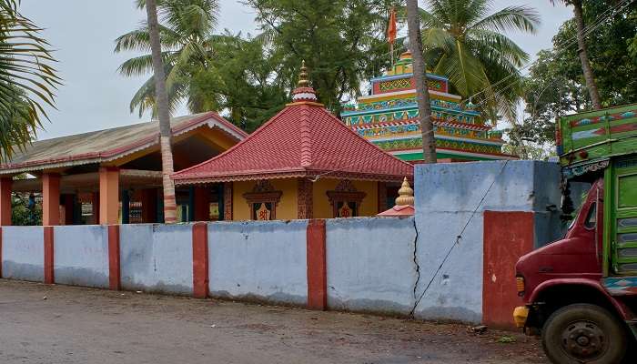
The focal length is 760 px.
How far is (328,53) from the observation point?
30.9 meters

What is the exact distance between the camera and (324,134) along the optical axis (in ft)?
64.4

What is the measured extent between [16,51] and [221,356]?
169 inches

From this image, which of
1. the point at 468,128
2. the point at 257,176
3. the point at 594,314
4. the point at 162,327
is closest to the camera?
the point at 594,314

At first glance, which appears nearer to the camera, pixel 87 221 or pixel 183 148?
pixel 183 148

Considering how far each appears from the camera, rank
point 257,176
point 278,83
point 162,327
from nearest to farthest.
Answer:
point 162,327
point 257,176
point 278,83

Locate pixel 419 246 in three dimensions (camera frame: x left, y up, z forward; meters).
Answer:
(-1.59, -1.01, 11.91)

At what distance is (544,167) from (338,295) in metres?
4.24

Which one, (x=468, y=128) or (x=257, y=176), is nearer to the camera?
(x=257, y=176)

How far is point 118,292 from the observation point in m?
17.1

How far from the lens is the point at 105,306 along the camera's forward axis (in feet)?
48.1

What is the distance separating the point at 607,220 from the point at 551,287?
0.95m

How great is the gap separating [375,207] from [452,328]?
9359mm

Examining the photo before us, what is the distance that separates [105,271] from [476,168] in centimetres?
1023

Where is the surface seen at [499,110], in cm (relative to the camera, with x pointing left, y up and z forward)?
(-774, 306, 3247)

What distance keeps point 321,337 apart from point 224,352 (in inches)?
66.1

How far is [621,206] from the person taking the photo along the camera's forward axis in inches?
313

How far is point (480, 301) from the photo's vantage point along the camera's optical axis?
11023mm

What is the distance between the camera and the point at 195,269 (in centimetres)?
1555

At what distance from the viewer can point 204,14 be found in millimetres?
36500

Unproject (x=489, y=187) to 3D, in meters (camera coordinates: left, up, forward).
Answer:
(-2.48, -0.09, 11.01)

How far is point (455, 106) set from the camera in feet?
77.6

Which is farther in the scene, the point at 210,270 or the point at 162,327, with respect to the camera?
the point at 210,270
